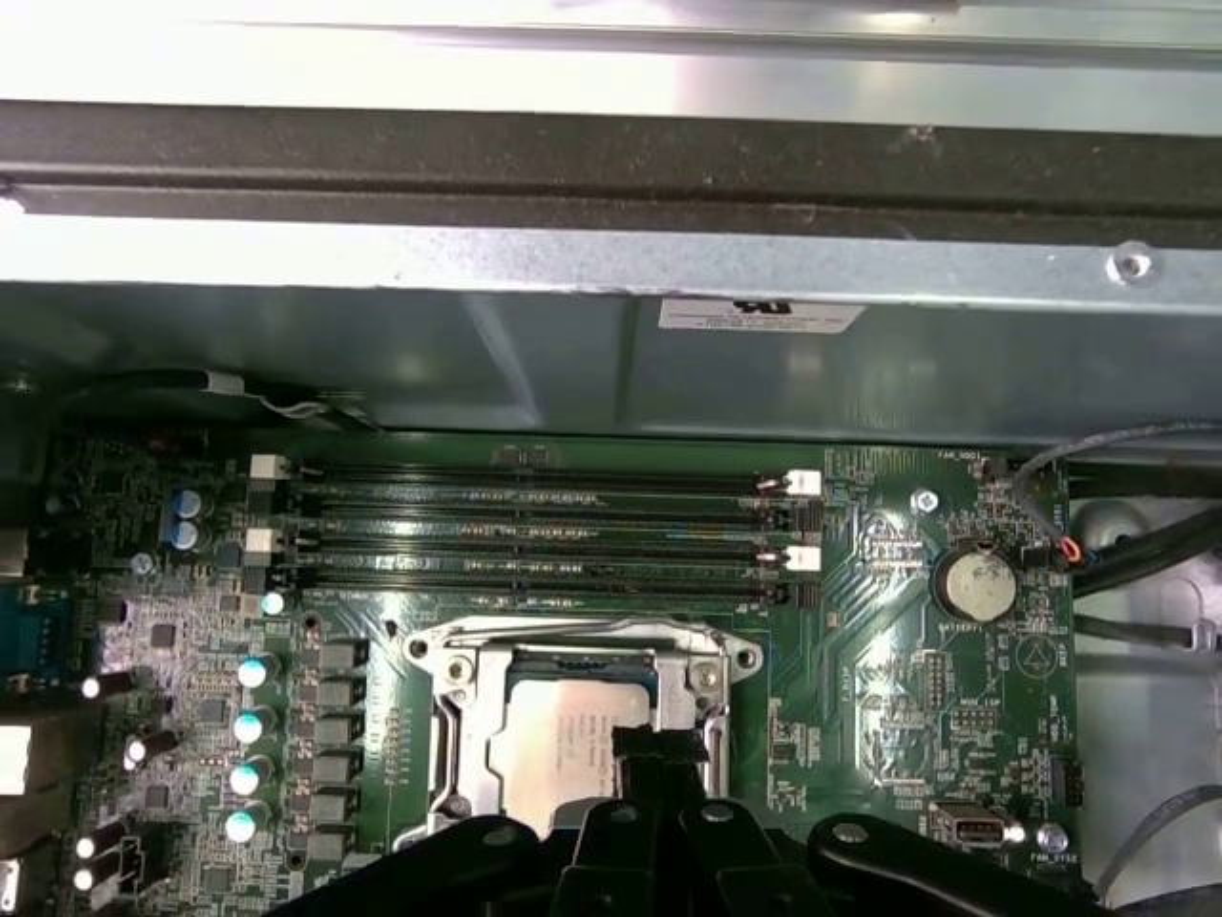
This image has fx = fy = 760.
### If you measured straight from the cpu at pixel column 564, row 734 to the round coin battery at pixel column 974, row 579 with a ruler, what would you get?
About 12.4 cm.

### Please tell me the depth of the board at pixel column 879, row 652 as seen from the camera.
It's about 21.7 cm away.

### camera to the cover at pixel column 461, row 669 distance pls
Close to 21.1 cm.

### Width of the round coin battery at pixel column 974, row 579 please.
It measures about 2.4 cm.

